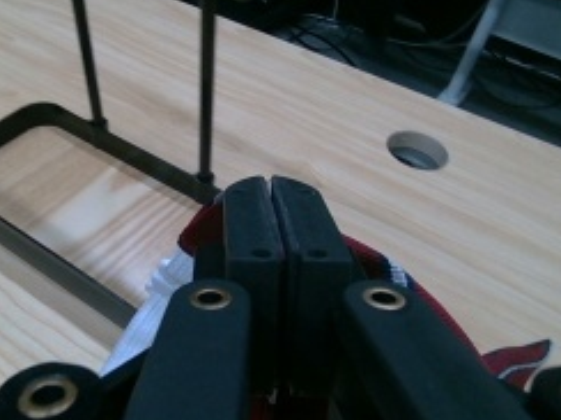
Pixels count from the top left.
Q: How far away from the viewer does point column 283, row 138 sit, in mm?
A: 401 mm
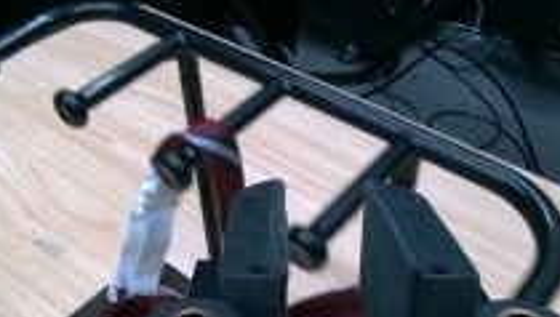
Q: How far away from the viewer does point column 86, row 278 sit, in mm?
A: 358 mm
